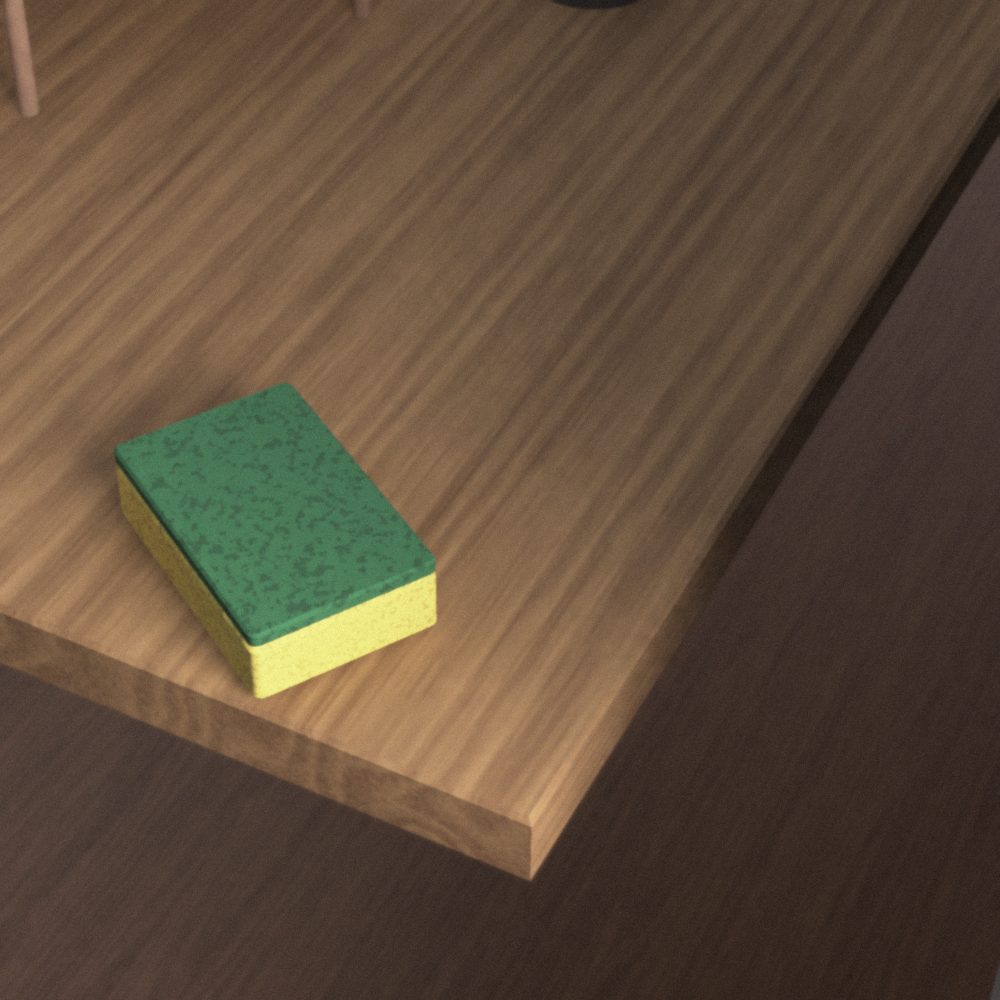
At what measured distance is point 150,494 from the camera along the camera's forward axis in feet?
2.58

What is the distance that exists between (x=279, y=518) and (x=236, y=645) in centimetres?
4.6

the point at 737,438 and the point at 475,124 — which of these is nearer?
the point at 737,438

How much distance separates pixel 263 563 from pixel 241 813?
1.03 m

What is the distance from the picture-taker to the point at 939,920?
1.71m

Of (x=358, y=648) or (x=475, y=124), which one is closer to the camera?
(x=358, y=648)

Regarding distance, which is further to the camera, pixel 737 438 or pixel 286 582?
pixel 737 438

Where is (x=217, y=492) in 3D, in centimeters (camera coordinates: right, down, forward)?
(-9.1, -0.2, 78.9)

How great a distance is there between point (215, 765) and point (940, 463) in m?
0.66

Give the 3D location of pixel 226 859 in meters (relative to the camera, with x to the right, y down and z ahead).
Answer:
(-0.194, 0.255, 1.741)

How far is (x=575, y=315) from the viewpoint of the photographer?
902 mm

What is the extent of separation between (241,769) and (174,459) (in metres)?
1.03

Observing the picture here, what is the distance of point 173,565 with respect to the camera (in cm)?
79.0

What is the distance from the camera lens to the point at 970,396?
2108 mm

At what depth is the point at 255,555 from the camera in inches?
30.24

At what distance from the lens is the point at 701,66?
1.02 metres

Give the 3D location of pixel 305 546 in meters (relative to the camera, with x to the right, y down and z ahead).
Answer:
(-0.061, 0.015, 0.771)

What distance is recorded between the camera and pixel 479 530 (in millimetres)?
820

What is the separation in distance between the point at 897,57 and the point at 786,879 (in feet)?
2.75

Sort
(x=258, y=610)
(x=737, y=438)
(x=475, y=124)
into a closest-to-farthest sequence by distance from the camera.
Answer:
(x=258, y=610), (x=737, y=438), (x=475, y=124)

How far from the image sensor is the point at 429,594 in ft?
2.54

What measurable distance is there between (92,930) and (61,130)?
846 millimetres

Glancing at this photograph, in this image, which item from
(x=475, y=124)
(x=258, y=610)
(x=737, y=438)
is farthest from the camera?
(x=475, y=124)
